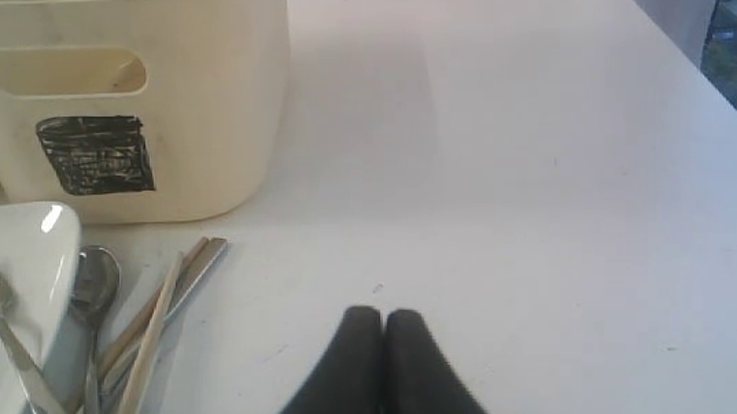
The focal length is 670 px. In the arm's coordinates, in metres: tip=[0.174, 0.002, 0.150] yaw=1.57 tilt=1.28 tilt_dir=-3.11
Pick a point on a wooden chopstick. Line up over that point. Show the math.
Wooden chopstick: at (139, 381)
Spot straight below the gripper: below the image
Gap right in the image ≈ -0.114 m
Gap up in the image ≈ 0.103 m
Image right, in the arm's axes = (cos(yaw), sin(yaw)) = (cos(1.57), sin(1.57)) = (0.001, 1.000)
Image up, in the arm's axes = (-sin(yaw), cos(yaw)) = (-1.000, 0.001)
Move = gap right × image right + gap up × image up = -0.114 × (0.001, 1.000) + 0.103 × (-1.000, 0.001) = (-0.103, -0.114) m
New position = tip + move = (0.174, 0.002) + (-0.103, -0.114) = (0.071, -0.112) m
Length of the move = √((-0.103)² + (-0.114)²) = 0.154 m
Lined up before moving (within 0.02 m)? 0.154 ≥ 0.02, so no
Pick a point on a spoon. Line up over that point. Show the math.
Spoon: at (96, 288)
Spot straight below the gripper: below the image
Gap right in the image ≈ -0.153 m
Gap up in the image ≈ 0.161 m
Image right, in the arm's axes = (cos(yaw), sin(yaw)) = (cos(1.57), sin(1.57)) = (0.001, 1.000)
Image up, in the arm's axes = (-sin(yaw), cos(yaw)) = (-1.000, 0.001)
Move = gap right × image right + gap up × image up = -0.153 × (0.001, 1.000) + 0.161 × (-1.000, 0.001) = (-0.161, -0.153) m
New position = tip + move = (0.174, 0.002) + (-0.161, -0.153) = (0.013, -0.151) m
Length of the move = √((-0.161)² + (-0.153)²) = 0.222 m
Lined up before moving (within 0.02 m)? 0.222 ≥ 0.02, so no
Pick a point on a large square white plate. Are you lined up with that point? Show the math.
Large square white plate: at (32, 240)
Spot straight below the gripper: below the image
Gap right in the image ≈ -0.190 m
Gap up in the image ≈ 0.184 m
Image right, in the arm's axes = (cos(yaw), sin(yaw)) = (cos(1.57), sin(1.57)) = (0.001, 1.000)
Image up, in the arm's axes = (-sin(yaw), cos(yaw)) = (-1.000, 0.001)
Move = gap right × image right + gap up × image up = -0.190 × (0.001, 1.000) + 0.184 × (-1.000, 0.001) = (-0.184, -0.190) m
New position = tip + move = (0.174, 0.002) + (-0.184, -0.190) = (-0.010, -0.188) m
Length of the move = √((-0.184)² + (-0.190)²) = 0.264 m
Lined up (within 0.02 m)? 0.264 ≥ 0.02, so no
